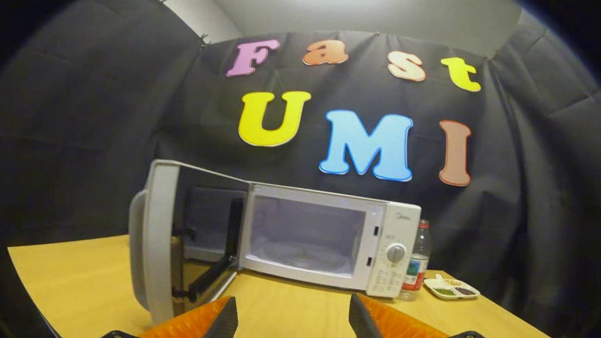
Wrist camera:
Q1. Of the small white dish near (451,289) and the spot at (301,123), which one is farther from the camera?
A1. spot at (301,123)

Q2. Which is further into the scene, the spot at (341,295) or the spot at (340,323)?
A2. spot at (341,295)

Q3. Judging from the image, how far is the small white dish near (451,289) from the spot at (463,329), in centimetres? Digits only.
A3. 21.0

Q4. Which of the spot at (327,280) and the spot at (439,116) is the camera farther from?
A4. spot at (439,116)

